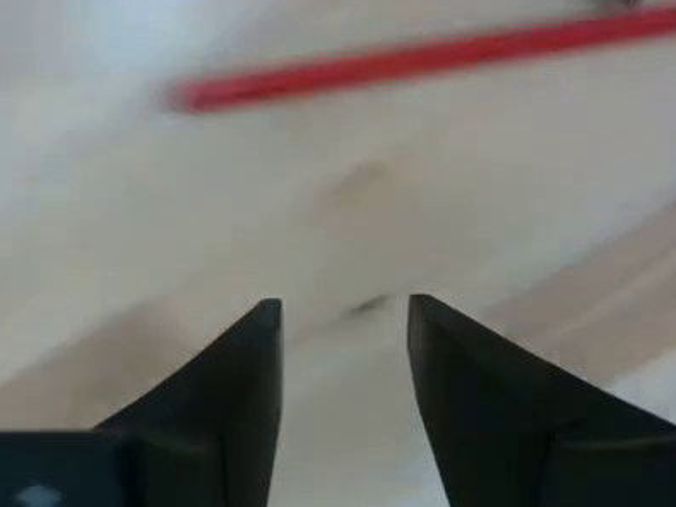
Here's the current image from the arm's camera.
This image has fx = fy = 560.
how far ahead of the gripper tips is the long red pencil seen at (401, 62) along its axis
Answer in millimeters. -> 47
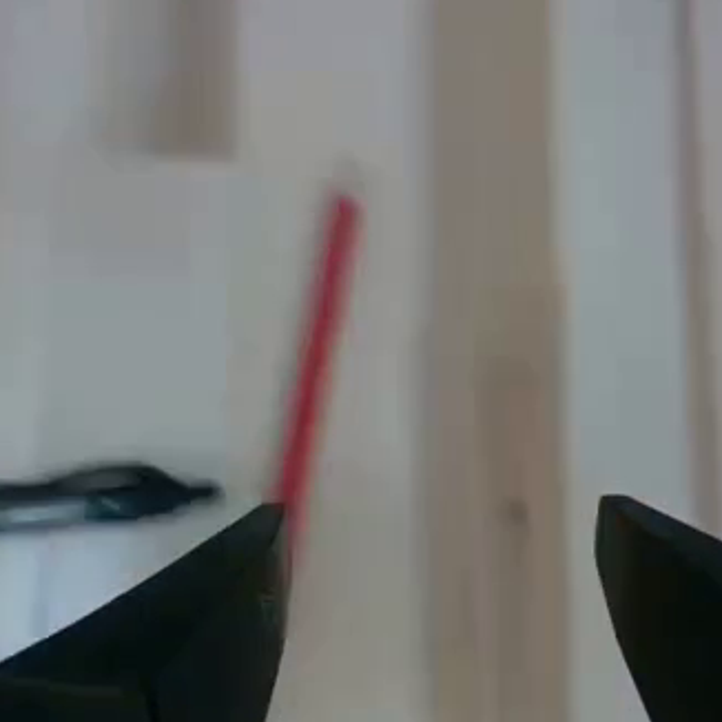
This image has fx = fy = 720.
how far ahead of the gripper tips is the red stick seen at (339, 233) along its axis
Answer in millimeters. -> 100
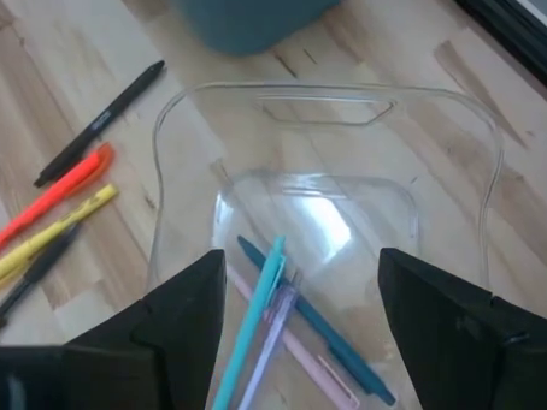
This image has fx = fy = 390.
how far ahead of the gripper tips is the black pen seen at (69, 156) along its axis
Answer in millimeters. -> 211
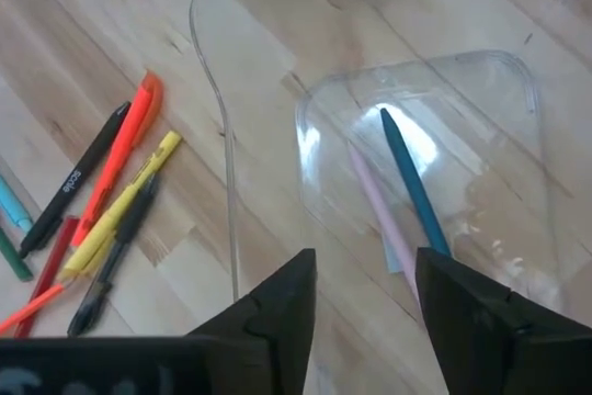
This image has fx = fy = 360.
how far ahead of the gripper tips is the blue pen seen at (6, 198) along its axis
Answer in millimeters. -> 162
